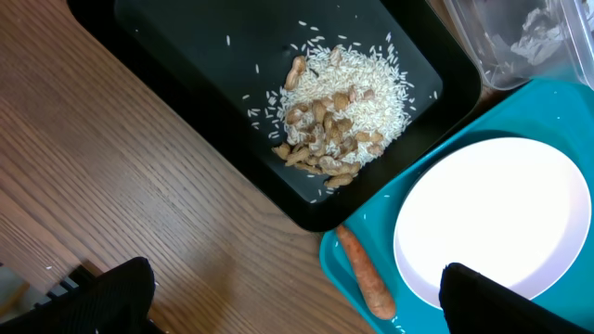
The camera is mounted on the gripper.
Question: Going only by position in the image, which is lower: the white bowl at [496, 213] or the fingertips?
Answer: In the image, the fingertips appear lower than the white bowl at [496, 213].

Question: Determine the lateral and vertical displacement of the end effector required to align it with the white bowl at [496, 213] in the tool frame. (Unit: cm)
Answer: Go 19.8 cm right and 10.1 cm down.

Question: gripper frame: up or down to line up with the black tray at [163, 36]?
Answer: The gripper should go up.

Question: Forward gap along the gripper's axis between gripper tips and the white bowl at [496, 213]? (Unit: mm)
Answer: 177 mm more.

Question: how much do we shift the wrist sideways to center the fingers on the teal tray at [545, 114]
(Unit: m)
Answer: Maybe 0.226 m right.

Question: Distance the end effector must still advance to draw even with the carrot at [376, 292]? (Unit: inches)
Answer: That'd be 5.4 in.

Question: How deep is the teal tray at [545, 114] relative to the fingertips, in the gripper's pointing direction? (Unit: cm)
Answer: The teal tray at [545, 114]: 19.6 cm.

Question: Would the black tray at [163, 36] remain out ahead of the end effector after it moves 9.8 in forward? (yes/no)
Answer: no

